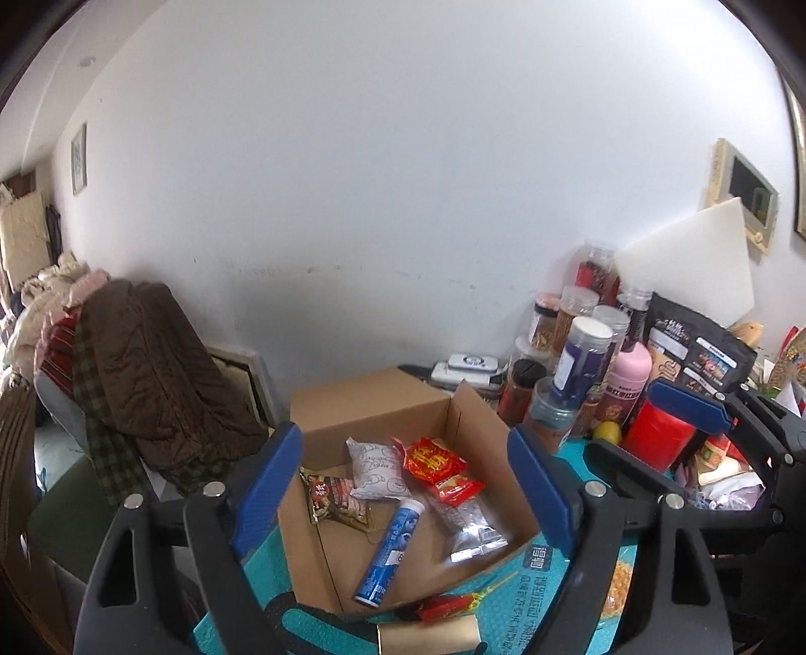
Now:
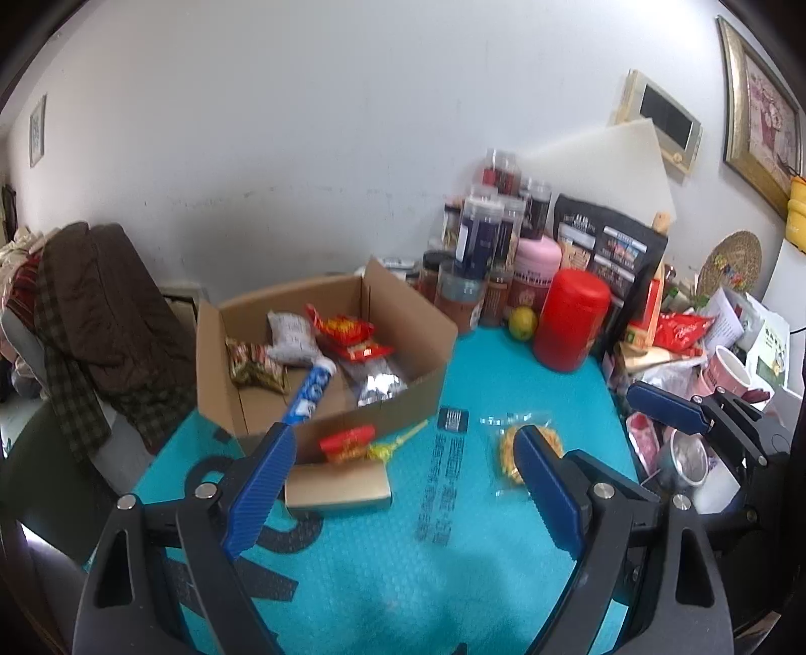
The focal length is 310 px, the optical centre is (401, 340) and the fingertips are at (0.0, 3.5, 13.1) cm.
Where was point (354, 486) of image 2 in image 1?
[444, 639]
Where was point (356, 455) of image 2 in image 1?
[448, 613]
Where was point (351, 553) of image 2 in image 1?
out of view
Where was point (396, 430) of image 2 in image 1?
[485, 575]
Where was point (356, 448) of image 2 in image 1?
[449, 608]
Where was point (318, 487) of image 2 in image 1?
[410, 642]
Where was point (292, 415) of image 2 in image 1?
[381, 566]
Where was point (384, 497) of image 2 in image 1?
[473, 647]
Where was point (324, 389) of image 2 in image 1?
[413, 532]
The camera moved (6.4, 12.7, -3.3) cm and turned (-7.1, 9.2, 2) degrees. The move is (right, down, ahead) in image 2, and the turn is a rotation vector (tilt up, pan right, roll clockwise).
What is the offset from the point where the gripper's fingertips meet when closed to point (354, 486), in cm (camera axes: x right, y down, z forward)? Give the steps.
Match in image 1: (444, 639)
Lens distortion: too large to triangulate
Estimated depth ≈ 26.0 cm
Right of the camera ≈ -4.3 cm
Down from the camera ≈ 13.5 cm
From the fingertips = (right, down, depth) − fingertips = (-4.3, 13.5, 26.0) − (0.0, 3.5, 13.1) = (-4.3, 10.0, 12.9) cm
Between the fingers? no
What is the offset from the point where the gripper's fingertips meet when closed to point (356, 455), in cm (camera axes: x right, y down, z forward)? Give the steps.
Match in image 1: (448, 613)
Lens distortion: too large to triangulate
Estimated depth ≈ 27.9 cm
Right of the camera ≈ -4.3 cm
Down from the camera ≈ 10.9 cm
From the fingertips = (right, down, depth) − fingertips = (-4.3, 10.9, 27.9) − (0.0, 3.5, 13.1) = (-4.3, 7.4, 14.8) cm
Between the fingers? no
